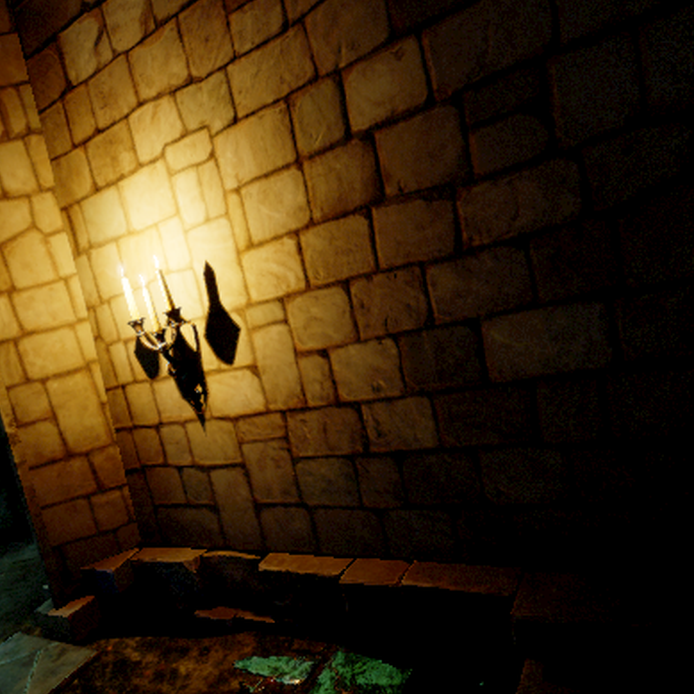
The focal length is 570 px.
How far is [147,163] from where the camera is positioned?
12.0ft

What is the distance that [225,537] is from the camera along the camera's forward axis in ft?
12.9

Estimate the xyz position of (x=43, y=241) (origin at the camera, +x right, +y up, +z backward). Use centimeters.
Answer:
(-223, 76, -405)

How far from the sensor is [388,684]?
10.1 feet

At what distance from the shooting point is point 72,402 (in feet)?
13.6

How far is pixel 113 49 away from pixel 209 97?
822 millimetres

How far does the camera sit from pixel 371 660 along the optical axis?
329cm

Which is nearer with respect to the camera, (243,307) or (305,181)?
(305,181)

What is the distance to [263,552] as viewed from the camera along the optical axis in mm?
3783

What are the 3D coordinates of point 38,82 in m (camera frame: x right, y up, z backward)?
(-2.16, 1.82, -3.95)

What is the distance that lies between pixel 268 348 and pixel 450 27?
1825 mm

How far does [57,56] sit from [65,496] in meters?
3.14

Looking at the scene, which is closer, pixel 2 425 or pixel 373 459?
pixel 373 459

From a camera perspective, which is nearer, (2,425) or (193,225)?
(193,225)

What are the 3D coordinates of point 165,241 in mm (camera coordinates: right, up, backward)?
(-1197, 672, -3695)

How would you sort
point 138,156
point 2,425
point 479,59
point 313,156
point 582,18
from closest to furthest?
point 582,18, point 479,59, point 313,156, point 138,156, point 2,425

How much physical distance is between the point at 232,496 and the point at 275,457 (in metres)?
0.52

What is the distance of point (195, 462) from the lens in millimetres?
3936

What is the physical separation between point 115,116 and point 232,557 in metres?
3.05

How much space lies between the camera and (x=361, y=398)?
3262 millimetres

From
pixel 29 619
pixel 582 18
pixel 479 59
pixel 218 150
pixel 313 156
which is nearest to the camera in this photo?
pixel 582 18

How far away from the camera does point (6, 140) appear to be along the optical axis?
3.94 meters

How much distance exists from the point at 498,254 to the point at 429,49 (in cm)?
97
